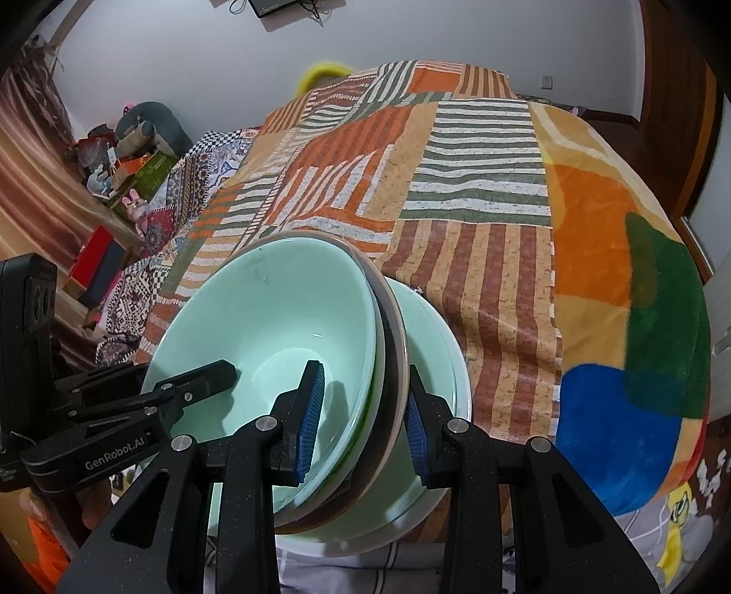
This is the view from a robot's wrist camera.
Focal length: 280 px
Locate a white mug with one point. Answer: no white mug in view
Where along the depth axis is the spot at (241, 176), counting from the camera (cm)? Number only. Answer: 45.4
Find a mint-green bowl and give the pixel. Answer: (274, 329)
